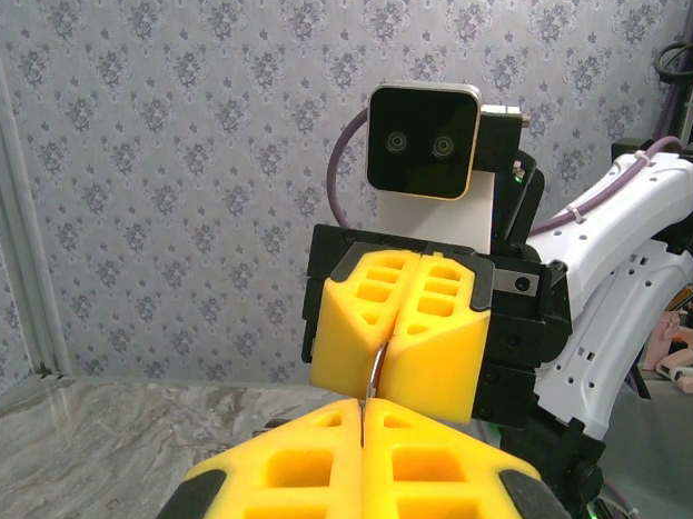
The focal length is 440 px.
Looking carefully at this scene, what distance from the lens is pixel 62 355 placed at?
80.5cm

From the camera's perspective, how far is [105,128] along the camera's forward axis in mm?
680

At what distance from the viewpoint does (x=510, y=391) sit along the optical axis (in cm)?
17.1

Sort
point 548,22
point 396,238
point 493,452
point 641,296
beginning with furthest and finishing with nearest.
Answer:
point 548,22
point 641,296
point 396,238
point 493,452

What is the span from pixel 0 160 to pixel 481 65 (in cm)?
74.6

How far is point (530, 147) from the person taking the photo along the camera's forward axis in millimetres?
657

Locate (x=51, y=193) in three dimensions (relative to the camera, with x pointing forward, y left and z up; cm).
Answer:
(71.6, 48.3, 10.7)

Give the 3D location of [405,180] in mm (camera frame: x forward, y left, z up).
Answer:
(175, -24, 32)

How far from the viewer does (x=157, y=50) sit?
64.2 centimetres

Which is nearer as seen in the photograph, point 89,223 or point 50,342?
point 89,223

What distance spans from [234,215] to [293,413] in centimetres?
32.6

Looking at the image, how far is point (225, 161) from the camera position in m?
0.688

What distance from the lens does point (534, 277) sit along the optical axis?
178 millimetres

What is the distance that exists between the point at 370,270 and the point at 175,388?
0.664 metres

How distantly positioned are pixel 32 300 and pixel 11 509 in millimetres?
376

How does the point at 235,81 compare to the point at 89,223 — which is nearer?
the point at 235,81

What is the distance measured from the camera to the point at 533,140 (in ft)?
2.146

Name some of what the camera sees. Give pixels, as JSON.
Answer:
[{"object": "keyring", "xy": [373, 380]}]
